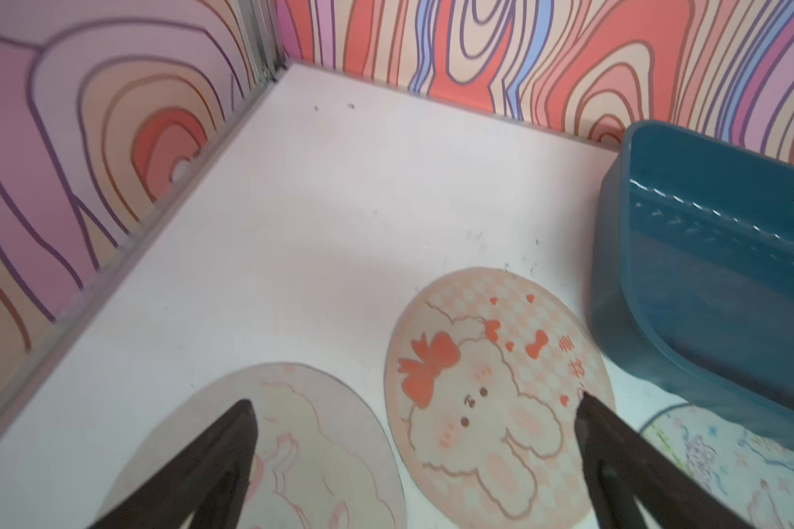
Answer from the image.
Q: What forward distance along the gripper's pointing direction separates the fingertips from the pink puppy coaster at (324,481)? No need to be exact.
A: 5 cm
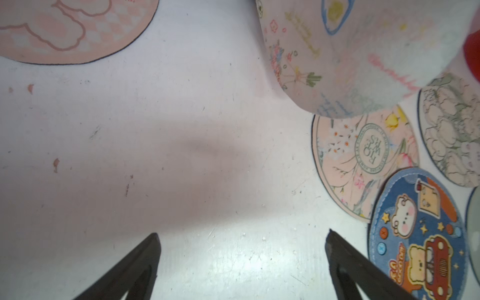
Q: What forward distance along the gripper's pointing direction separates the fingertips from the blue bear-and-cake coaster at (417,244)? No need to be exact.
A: 8 cm
